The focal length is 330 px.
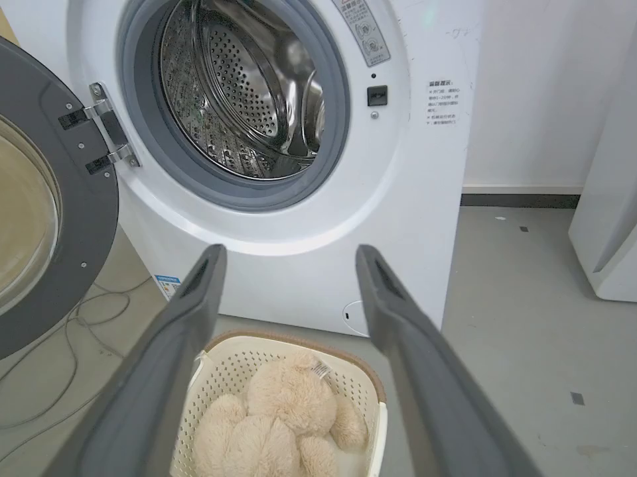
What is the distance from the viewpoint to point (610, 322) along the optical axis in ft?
2.150

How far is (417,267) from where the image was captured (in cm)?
50.9

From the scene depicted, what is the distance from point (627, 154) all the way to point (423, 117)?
0.460 meters

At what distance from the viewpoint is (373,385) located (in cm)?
46.3

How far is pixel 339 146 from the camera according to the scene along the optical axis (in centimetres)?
43.0

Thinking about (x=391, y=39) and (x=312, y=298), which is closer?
(x=391, y=39)

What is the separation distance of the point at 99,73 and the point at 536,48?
83.5 cm

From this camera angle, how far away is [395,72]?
0.361 meters

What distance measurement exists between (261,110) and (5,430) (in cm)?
91.8

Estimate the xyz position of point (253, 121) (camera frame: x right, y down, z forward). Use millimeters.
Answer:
(-163, -297, 812)

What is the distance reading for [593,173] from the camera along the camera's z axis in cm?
69.7

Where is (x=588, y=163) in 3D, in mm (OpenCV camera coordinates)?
(653, -183, 837)

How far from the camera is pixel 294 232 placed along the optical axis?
545 mm

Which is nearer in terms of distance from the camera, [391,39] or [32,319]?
[391,39]

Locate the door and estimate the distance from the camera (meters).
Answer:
(87, 199), 0.474 meters

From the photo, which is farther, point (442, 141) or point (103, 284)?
point (103, 284)

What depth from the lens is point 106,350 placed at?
74.9cm

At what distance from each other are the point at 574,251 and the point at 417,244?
52.3cm
